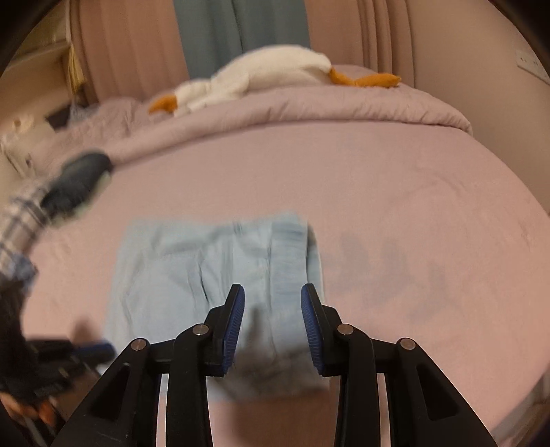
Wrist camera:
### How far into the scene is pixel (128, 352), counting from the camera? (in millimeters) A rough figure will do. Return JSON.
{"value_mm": 60}

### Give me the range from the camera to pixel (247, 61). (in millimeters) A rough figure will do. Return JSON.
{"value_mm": 565}

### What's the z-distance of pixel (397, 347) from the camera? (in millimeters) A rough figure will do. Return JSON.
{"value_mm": 67}

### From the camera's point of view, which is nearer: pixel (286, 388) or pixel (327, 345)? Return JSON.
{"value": "pixel (327, 345)"}

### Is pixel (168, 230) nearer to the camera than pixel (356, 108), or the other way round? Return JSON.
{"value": "pixel (168, 230)"}

